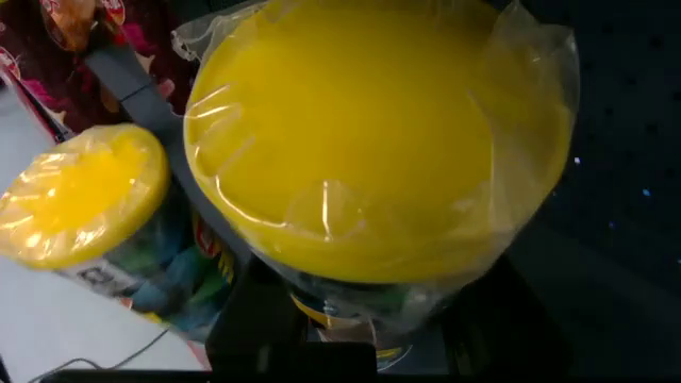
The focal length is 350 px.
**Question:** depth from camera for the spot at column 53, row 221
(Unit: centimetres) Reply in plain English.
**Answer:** 12.3 centimeters or so.

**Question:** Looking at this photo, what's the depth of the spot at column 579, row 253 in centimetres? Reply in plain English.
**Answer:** About 31.6 centimeters from the camera.

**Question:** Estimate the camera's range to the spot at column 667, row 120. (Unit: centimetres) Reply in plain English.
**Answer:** 21.8 centimeters from the camera.

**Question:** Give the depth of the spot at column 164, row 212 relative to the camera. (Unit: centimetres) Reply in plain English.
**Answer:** 13.9 centimeters from the camera.

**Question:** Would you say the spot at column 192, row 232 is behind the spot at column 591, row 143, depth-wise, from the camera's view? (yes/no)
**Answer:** No

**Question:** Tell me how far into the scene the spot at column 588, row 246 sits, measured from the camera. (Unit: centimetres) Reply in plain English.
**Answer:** I'd say 31.9 centimeters.

